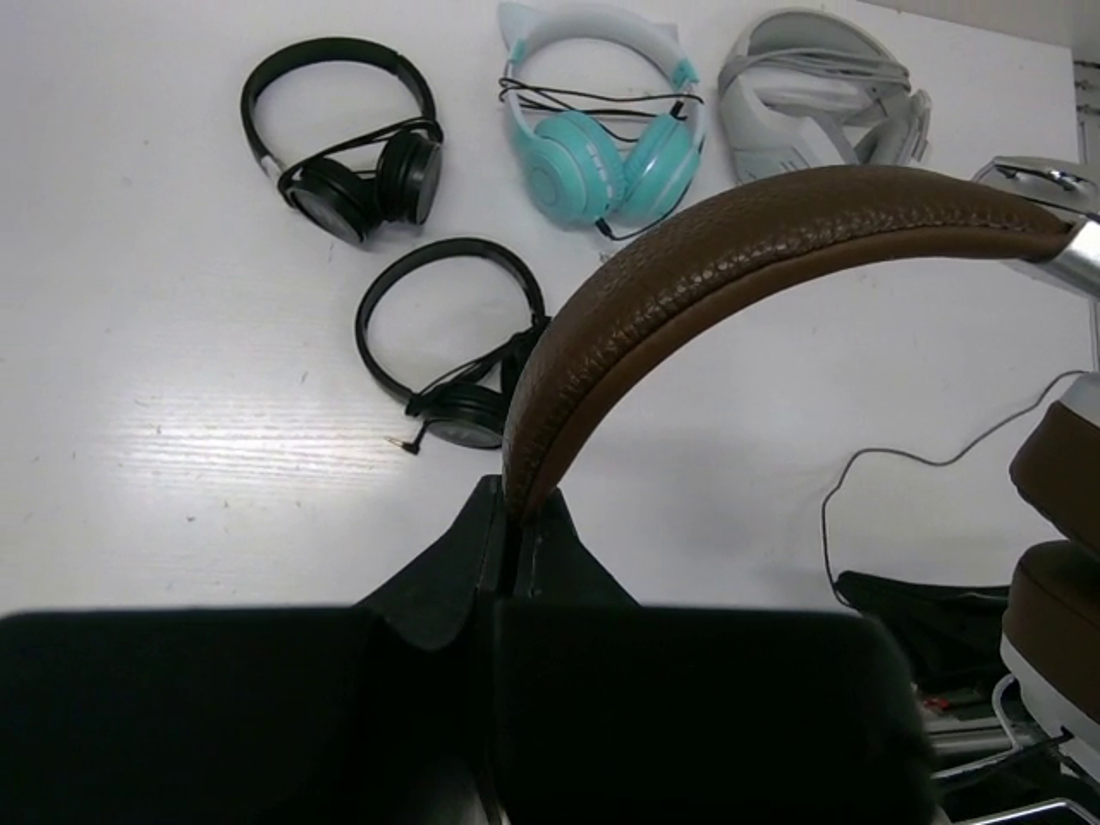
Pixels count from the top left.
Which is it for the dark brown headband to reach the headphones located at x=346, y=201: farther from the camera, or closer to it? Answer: farther
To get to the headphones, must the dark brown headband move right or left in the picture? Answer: left
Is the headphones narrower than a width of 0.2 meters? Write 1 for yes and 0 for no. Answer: 1
